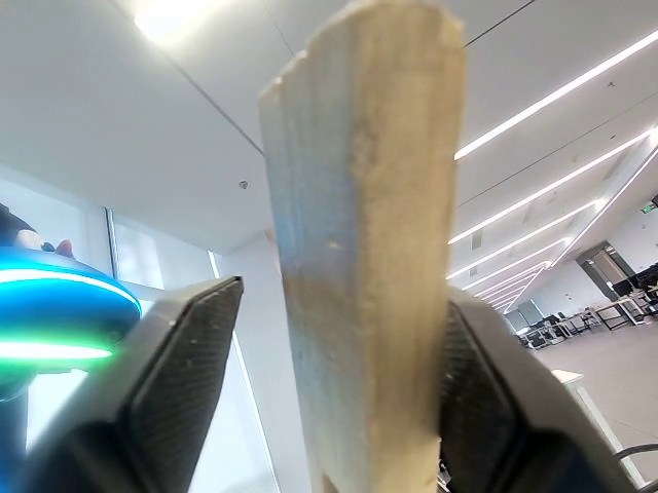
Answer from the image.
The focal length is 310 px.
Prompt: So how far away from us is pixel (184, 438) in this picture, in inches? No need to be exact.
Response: 3 inches

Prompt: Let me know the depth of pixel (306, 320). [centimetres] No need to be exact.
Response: 8 centimetres

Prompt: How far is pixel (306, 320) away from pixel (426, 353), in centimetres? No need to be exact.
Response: 3 centimetres

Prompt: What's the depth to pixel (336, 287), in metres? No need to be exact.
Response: 0.06 metres

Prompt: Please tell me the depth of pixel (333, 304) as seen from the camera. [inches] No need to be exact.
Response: 3 inches

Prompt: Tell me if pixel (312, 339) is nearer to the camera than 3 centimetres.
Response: no

